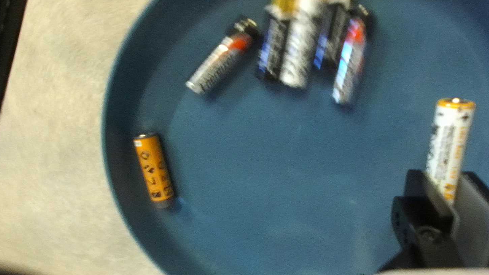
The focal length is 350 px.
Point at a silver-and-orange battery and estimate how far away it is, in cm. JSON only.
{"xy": [218, 62], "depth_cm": 19.4}
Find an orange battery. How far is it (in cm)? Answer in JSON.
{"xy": [153, 170], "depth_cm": 21.9}
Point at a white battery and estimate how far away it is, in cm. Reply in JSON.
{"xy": [449, 143], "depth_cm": 13.5}
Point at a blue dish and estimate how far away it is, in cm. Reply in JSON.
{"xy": [271, 193], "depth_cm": 23.8}
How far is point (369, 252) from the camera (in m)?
0.252
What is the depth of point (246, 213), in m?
0.244
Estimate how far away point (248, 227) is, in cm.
24.8
